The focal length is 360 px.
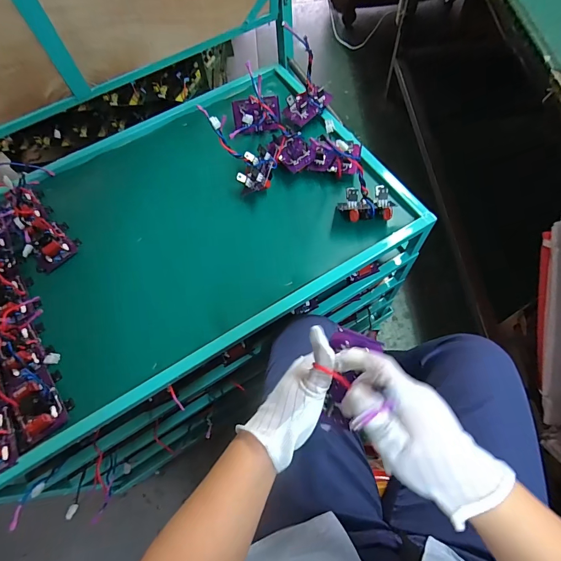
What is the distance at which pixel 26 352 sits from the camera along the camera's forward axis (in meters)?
0.578

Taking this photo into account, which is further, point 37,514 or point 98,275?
point 37,514

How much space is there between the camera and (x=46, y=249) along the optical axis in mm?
653

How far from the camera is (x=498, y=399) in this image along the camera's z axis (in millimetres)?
526

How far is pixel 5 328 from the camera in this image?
530mm

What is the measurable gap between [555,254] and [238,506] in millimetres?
788

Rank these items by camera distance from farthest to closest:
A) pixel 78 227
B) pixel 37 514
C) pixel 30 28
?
pixel 37 514 → pixel 78 227 → pixel 30 28

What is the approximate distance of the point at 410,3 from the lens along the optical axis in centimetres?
128.9

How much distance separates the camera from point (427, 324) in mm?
1206

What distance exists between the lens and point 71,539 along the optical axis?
3.510 feet

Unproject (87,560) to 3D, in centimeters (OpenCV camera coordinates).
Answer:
(-56.5, 81.8, 105.4)

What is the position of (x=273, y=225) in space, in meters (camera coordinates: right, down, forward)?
(-0.013, -0.103, 0.675)

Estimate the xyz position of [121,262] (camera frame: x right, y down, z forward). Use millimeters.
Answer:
(-299, -35, 678)

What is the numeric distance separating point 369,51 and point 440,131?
0.662m

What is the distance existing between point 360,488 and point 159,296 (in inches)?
17.69

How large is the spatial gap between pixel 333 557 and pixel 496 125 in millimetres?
1114

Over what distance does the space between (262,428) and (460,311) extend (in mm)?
990

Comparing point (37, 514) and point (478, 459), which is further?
point (37, 514)

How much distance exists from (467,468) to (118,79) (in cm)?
81.2

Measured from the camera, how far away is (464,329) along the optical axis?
1.134 m

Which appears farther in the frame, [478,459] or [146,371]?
[146,371]

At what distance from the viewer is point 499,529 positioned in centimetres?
27.5

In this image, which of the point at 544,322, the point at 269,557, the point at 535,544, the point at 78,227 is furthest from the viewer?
the point at 544,322
